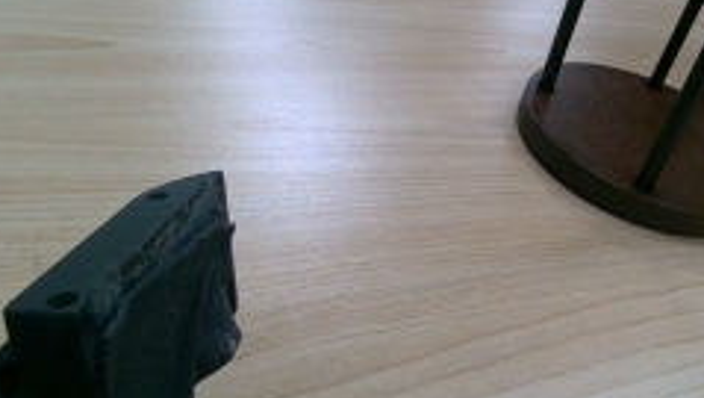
How far away from the viewer does the spot at pixel x=564, y=204 sit?
A: 13.6 centimetres B: 8.4 centimetres C: 22.0 centimetres D: 5.2 centimetres
-> C
Estimate depth: the spot at pixel x=676, y=328.
A: 18.1 centimetres B: 10.3 centimetres
-> A
Using depth, how far is the spot at pixel x=142, y=140 from the spot at pixel x=564, y=204?
A: 14.1 centimetres B: 8.9 centimetres C: 5.6 centimetres
-> A
